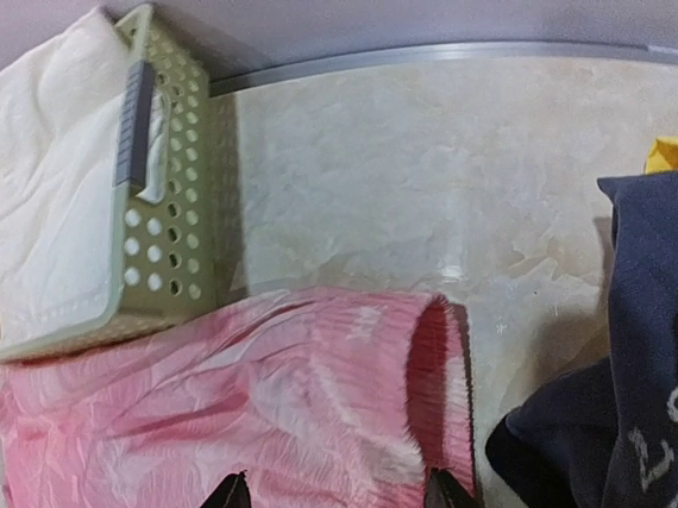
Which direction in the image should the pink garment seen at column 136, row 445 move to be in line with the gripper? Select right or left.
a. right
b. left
a
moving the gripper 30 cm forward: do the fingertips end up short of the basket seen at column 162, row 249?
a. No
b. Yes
a
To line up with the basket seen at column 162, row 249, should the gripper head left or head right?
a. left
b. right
a
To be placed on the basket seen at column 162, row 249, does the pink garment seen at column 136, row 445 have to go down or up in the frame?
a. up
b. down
a
